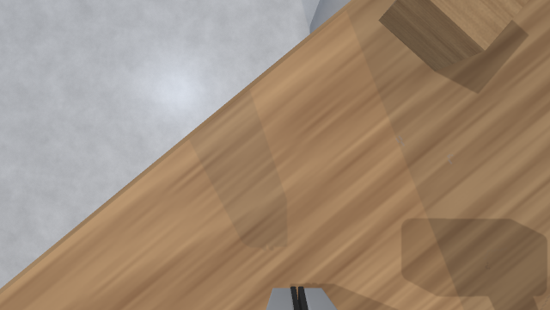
distance from camera to the cube at (449, 27): 103 millimeters
the spot at pixel (204, 201) camera range: 130 millimeters
the spot at pixel (351, 55) depth (from camera): 129 millimeters
the spot at pixel (334, 263) observed depth: 132 millimeters
distance camera to the spot at pixel (540, 54): 131 millimeters
the spot at pixel (430, 190) depth estimate: 132 millimeters
